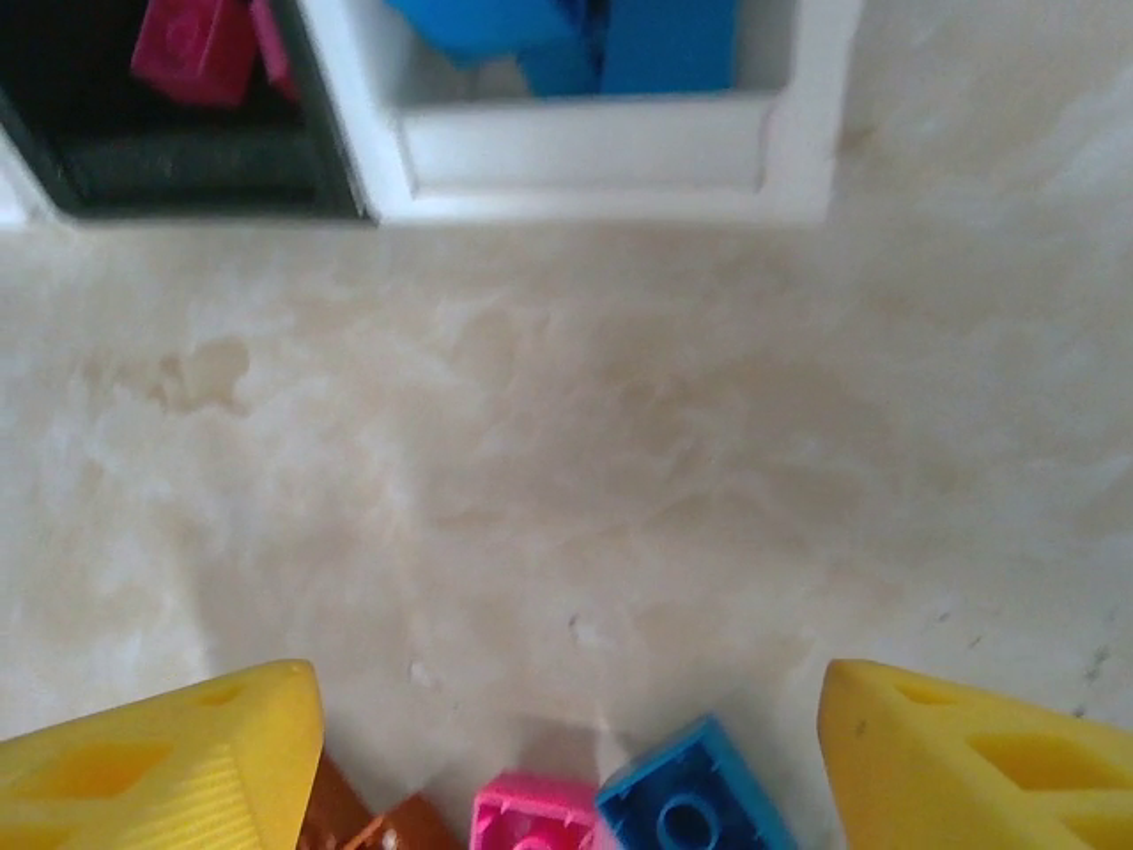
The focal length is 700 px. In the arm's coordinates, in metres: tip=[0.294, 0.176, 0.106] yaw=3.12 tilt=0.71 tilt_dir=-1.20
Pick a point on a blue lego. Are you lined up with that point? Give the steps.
Blue lego: pixel (691, 815)
Where the gripper would land, going straight down: (681, 633)
Offset right in the image ≈ 0.004 m
Offset up in the image ≈ -0.039 m
Image right, in the arm's axes = (cos(yaw), sin(yaw)) = (cos(3.12), sin(3.12)) = (-1.000, 0.022)
Image up, in the arm's axes = (-sin(yaw), cos(yaw)) = (-0.022, -1.000)
Move = offset right × image right + offset up × image up = 0.004 × (-1.000, 0.022) + (-0.039) × (-0.022, -1.000) = (-0.003, 0.039) m
Target = tip + move = (0.294, 0.176) + (-0.003, 0.039) = (0.291, 0.215) m
Length of the move = √((-0.003)² + 0.039²) = 0.039 m
Lined up (within 0.02 m)? 0.039 ≥ 0.02, so no
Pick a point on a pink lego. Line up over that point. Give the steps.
Pink lego: pixel (531, 819)
Where the gripper would land, going straight down: (681, 633)
Offset right in the image ≈ -0.035 m
Offset up in the image ≈ -0.044 m
Image right, in the arm's axes = (cos(yaw), sin(yaw)) = (cos(3.12), sin(3.12)) = (-1.000, 0.022)
Image up, in the arm's axes = (-sin(yaw), cos(yaw)) = (-0.022, -1.000)
Move = offset right × image right + offset up × image up = -0.035 × (-1.000, 0.022) + (-0.044) × (-0.022, -1.000) = (0.036, 0.043) m
Target = tip + move = (0.294, 0.176) + (0.036, 0.043) = (0.330, 0.219) m
Length of the move = √(0.036² + 0.043²) = 0.056 m
Already lined up (within 0.02 m)? 0.056 ≥ 0.02, so no
